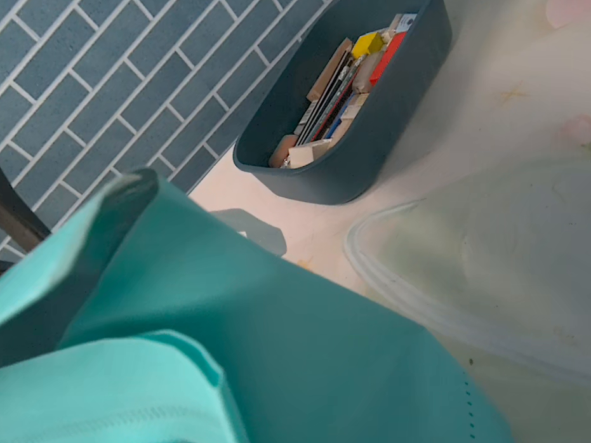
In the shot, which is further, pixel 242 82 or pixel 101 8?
pixel 242 82

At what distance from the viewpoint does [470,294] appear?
30.1cm

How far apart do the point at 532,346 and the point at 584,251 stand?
0.213 ft

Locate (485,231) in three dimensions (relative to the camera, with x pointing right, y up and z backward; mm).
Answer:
(133, -8, -322)

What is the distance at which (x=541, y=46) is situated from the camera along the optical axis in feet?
1.305

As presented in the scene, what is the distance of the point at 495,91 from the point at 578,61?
2.30 inches

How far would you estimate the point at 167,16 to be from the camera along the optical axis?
1.959 feet

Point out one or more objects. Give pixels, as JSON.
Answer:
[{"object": "clear ice pack", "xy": [560, 275]}]

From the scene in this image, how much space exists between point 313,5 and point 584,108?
0.460m

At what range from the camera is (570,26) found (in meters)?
0.392

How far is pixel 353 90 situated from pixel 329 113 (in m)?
0.034

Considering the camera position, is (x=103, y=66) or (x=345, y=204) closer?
(x=345, y=204)

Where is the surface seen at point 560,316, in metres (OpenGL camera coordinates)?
(0.152, -0.052, -0.264)

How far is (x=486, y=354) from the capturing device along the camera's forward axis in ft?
0.894

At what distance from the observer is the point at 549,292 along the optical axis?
27.4 centimetres

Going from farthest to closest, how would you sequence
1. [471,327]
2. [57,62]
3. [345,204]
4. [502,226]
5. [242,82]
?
[242,82] → [57,62] → [345,204] → [502,226] → [471,327]

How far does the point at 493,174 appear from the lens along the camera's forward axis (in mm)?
347

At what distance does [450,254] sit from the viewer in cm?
32.7
